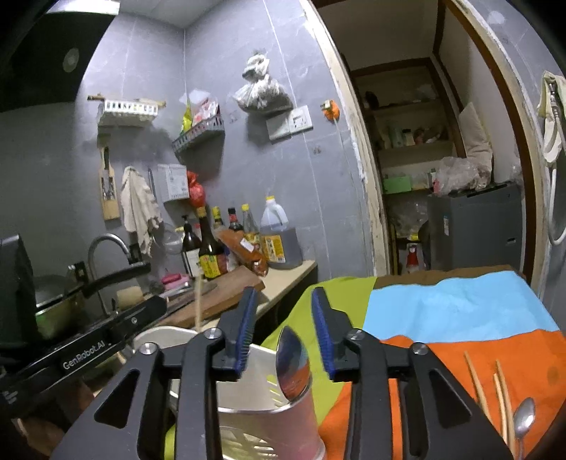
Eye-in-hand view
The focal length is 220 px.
(1) how far is the spot at (240, 370) from the spot at (264, 411) in real life
Solution: 5.2 centimeters.
(2) What's the distance from my viewpoint to the spot at (158, 286)?
Solution: 70.5 centimeters.
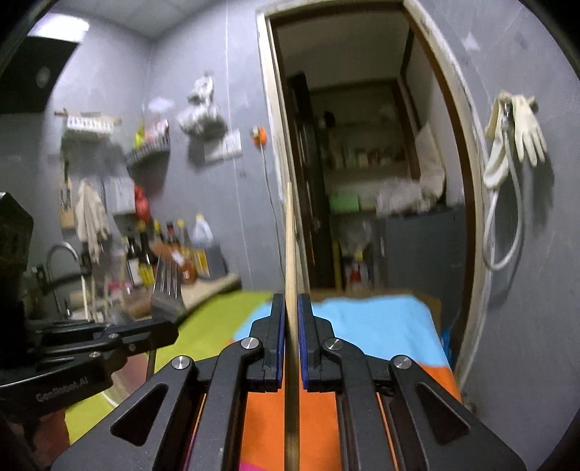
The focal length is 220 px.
(3) how far is the spot at (359, 143) from the spot at (423, 289) in real life
Solution: 139.6 centimeters.
(4) What's the distance from my viewpoint to the spot at (346, 137)?
Solution: 181.9 centimeters.
